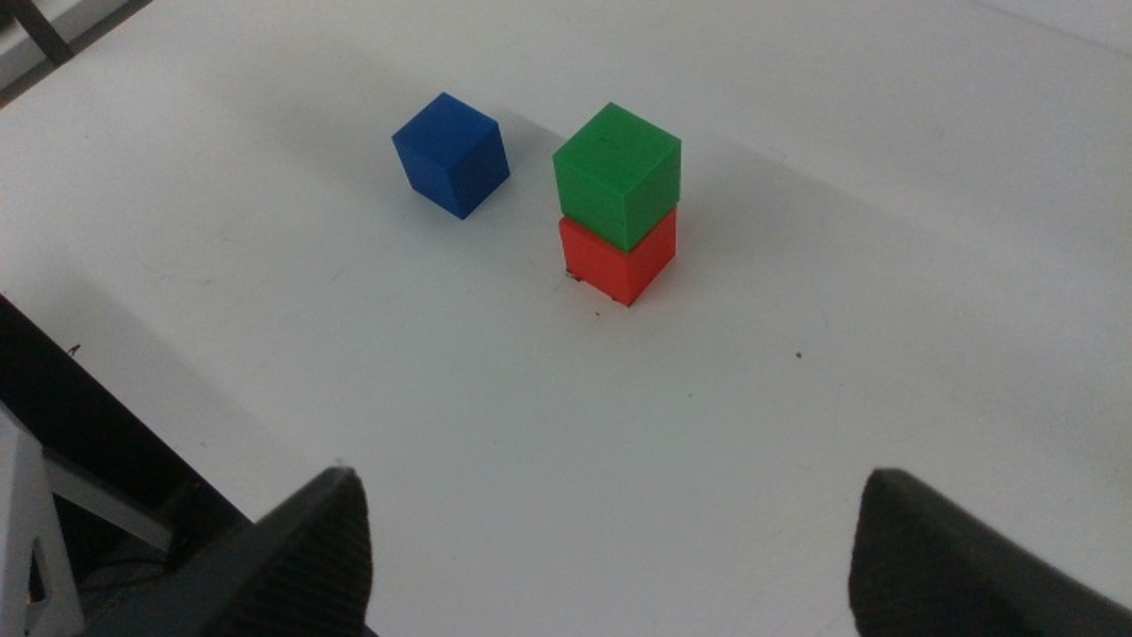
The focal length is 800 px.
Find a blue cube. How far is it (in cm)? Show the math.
Location: (450, 140)
Endpoints: (417, 115), (490, 192)
Size in pixels = √((490 − 417)² + (192 − 115)²) = 106 px
Physical size ≈ 6.8 cm
Distance from the camera = focal length × physical size / size in pixels = 800 × 6.8 / 106 = 51.3 cm
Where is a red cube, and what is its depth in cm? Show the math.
Location: (614, 271)
Endpoints: (566, 264), (673, 254)
Size in pixels = √((673 − 566)² + (264 − 254)²) = 107 px
Physical size ≈ 6.6 cm
Distance from the camera = focal length × physical size / size in pixels = 800 × 6.6 / 107 = 49.3 cm
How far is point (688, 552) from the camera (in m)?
0.403
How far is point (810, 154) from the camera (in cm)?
54.3
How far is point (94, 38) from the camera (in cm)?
69.1
